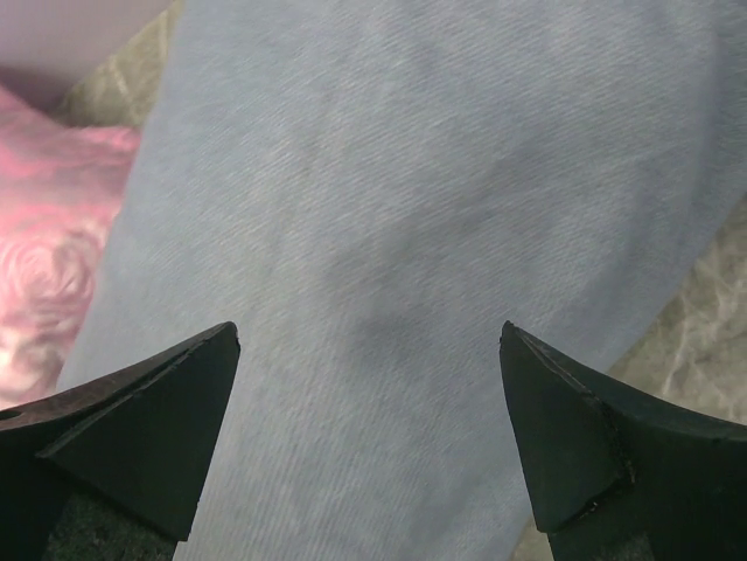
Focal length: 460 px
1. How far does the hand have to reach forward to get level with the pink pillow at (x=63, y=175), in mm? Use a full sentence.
Along where the gripper points, the separation between its tips and the pink pillow at (x=63, y=175) is 256 mm.
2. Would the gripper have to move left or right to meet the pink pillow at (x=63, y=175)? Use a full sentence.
For alignment with the pink pillow at (x=63, y=175), the direction of travel is left.
